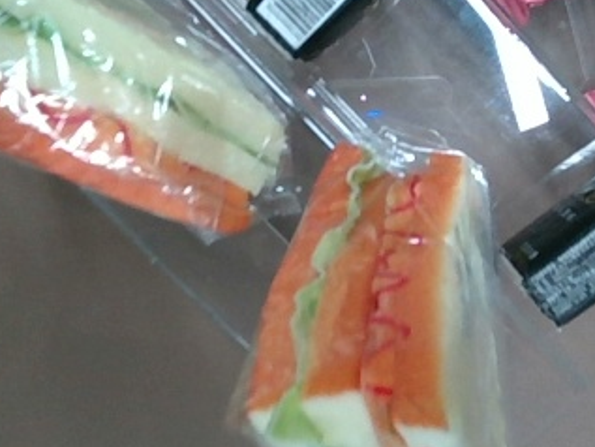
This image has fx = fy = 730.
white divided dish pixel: Not in frame
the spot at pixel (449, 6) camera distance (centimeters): 37.1
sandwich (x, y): (372, 350)
